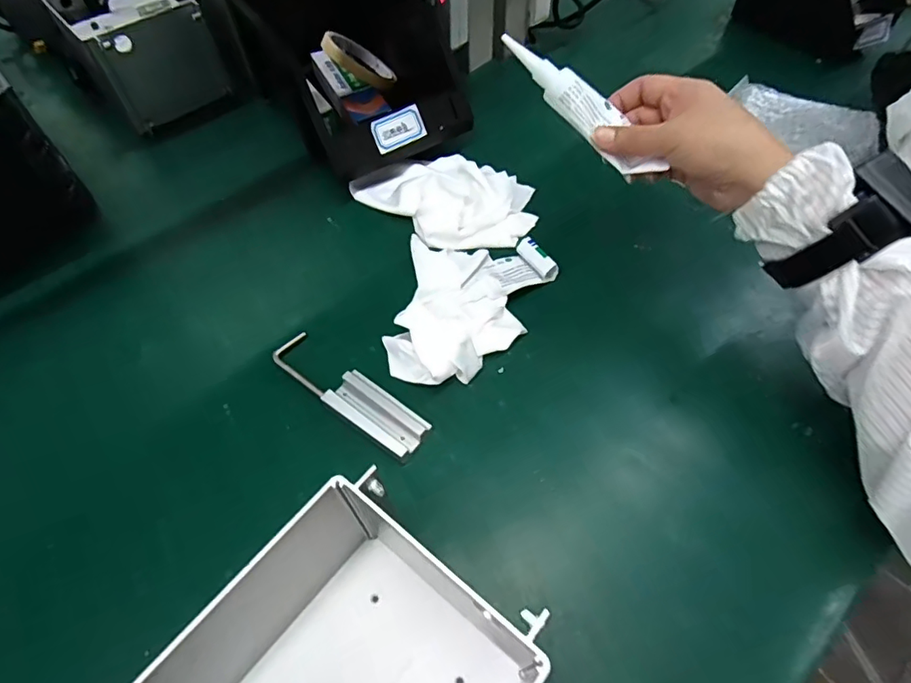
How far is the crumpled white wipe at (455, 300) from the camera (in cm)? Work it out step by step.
Edge pixels: (414, 234), (414, 384)
Physical span: about 12.6 cm
Apparent span = 384 - 234 = 150 px
Focal length: about 530 px
Distance = focal length * physical span / apparent span = 530 * 12.6 / 150 = 44.5 cm
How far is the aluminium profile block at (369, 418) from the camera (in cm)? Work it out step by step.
Edge pixels: (328, 389), (414, 451)
Physical span: about 7.8 cm
Apparent span = sqrt((414 - 328)^2 + (451 - 389)^2) = 106 px
Distance = focal length * physical span / apparent span = 530 * 7.8 / 106 = 39.0 cm
